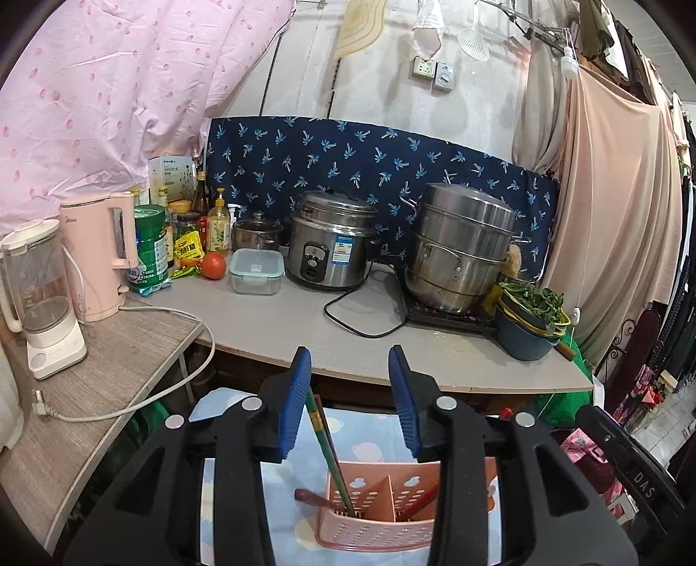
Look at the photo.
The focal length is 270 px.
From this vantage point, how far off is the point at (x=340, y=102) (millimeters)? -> It's roughly 886 mm from the lens.
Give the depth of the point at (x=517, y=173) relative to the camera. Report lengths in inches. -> 33.1 in, roughly.
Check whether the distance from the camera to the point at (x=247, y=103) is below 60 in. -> Yes.
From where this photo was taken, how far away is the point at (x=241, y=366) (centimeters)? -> That's 57.0 cm.
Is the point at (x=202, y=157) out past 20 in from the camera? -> Yes.
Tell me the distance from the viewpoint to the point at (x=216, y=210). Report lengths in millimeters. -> Depth: 786 mm.
